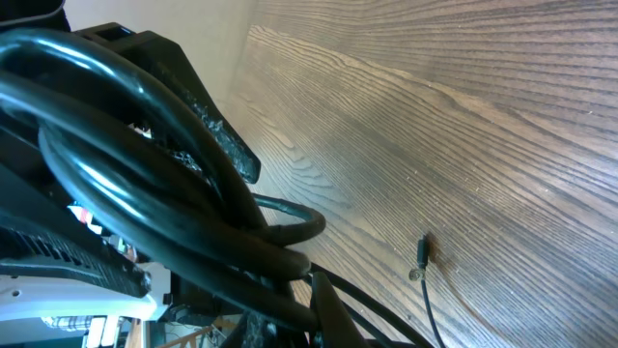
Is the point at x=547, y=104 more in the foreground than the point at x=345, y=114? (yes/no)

yes

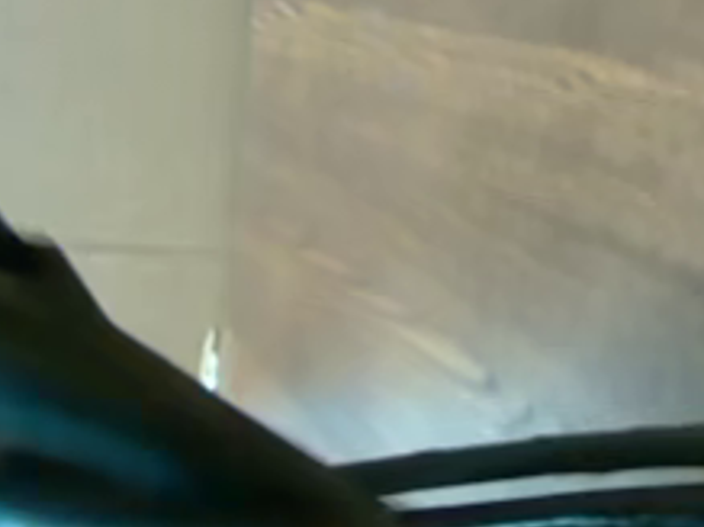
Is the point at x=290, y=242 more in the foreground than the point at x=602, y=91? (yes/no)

no

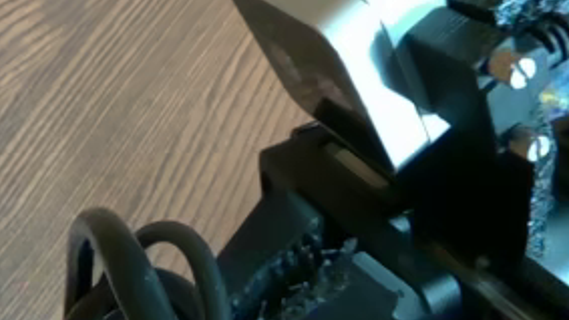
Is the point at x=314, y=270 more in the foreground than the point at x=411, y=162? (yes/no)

no

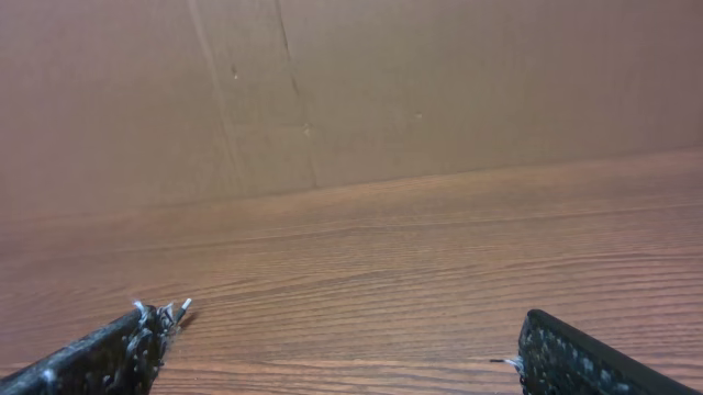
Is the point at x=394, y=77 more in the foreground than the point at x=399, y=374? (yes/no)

no

